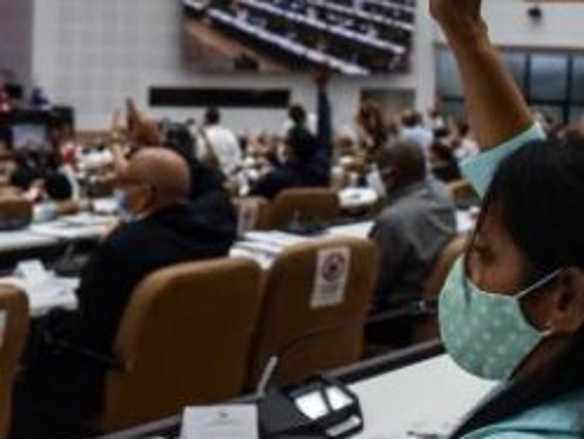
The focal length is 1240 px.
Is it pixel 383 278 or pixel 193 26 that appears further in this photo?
pixel 193 26

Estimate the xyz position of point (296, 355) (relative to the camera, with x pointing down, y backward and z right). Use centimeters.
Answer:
(44, -404, 1)

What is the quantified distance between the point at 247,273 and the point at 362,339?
1040 mm

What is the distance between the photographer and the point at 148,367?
3.46m

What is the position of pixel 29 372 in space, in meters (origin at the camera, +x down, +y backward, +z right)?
(0.48, -3.85, -0.83)

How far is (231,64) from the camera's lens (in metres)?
17.7

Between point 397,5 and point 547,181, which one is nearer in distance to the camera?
point 547,181

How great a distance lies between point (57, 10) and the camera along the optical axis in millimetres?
16759

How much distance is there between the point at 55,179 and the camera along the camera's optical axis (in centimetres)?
701

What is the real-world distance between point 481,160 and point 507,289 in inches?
20.3

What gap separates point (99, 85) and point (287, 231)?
1206 cm

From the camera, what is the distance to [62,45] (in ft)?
55.4

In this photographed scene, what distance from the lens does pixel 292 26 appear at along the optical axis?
18.0m

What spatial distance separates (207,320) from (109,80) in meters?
14.1

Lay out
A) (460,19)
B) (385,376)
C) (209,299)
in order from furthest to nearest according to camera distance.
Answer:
1. (209,299)
2. (385,376)
3. (460,19)

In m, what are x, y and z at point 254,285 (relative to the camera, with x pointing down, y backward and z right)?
(0.19, -3.60, -0.11)

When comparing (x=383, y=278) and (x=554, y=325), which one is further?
(x=383, y=278)

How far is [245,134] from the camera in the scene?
17.3 m

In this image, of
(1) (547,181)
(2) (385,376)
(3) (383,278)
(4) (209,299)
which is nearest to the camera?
(1) (547,181)

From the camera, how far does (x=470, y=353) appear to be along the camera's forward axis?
154cm

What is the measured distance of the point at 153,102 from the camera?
1759cm

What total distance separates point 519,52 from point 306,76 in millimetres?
3487

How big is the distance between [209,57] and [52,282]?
13615mm
